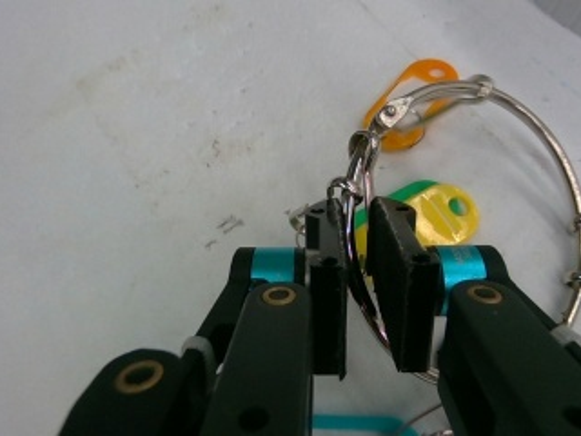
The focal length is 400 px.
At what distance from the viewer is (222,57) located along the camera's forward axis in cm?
17.3

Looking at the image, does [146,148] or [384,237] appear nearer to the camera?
[384,237]

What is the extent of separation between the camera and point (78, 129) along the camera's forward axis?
16.8 cm

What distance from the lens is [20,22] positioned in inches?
7.78

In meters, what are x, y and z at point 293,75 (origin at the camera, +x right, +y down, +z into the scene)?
(0.001, -0.059, 0.165)

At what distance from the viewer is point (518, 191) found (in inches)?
5.25

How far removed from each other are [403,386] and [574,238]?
0.246ft

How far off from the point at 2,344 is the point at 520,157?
192 millimetres

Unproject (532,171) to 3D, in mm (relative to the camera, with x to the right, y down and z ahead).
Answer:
(87, -17, 135)

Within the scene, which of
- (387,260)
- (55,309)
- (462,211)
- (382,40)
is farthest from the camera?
(382,40)

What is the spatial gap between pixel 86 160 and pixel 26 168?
2.5 cm

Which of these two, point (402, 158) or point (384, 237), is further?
point (402, 158)

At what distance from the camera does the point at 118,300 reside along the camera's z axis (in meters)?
0.139

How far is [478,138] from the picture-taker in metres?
0.143

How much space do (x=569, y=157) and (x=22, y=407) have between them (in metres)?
0.203

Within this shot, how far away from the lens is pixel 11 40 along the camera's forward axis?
7.61 inches

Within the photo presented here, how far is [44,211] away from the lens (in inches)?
6.14

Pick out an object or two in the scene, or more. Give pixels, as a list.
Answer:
- metal key ring (538, 131)
